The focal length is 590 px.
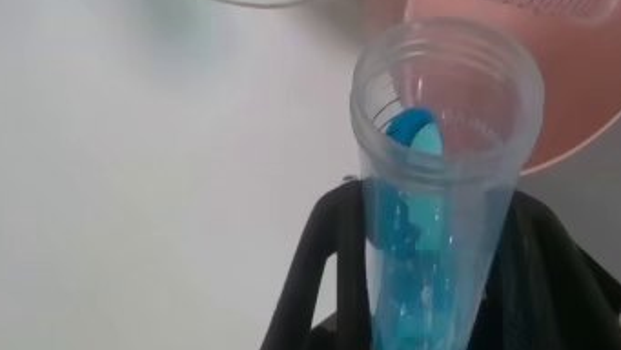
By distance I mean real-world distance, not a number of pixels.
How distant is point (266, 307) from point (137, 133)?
0.140 metres

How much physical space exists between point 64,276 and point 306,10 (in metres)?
0.156

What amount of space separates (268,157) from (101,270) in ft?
0.301

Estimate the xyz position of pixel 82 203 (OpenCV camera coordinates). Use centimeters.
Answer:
(-9.3, 1.2, 25.6)

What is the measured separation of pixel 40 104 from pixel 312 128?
113 millimetres

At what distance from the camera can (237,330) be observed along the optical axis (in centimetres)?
34.4

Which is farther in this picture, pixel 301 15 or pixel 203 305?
pixel 203 305

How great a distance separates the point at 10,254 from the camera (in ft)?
0.836

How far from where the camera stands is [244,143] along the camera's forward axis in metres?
0.273

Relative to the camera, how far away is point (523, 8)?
0.264 metres

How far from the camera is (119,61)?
0.753 ft

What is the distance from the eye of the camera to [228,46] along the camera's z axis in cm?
24.4

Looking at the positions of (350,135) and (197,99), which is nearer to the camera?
(197,99)

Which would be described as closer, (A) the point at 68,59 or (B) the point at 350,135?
(A) the point at 68,59

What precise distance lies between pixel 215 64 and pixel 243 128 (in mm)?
33

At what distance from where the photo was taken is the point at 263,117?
269 millimetres

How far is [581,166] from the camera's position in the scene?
23.43 inches

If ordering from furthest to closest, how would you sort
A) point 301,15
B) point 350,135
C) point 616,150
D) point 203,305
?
point 616,150
point 203,305
point 350,135
point 301,15

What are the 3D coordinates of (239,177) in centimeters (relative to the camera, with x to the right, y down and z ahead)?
(-3.2, 0.2, 28.3)

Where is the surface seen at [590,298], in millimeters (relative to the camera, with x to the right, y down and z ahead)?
(44, 19, 87)

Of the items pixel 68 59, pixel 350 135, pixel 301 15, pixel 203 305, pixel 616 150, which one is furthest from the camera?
pixel 616 150

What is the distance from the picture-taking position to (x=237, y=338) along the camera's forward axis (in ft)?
1.144

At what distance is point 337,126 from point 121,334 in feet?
0.499
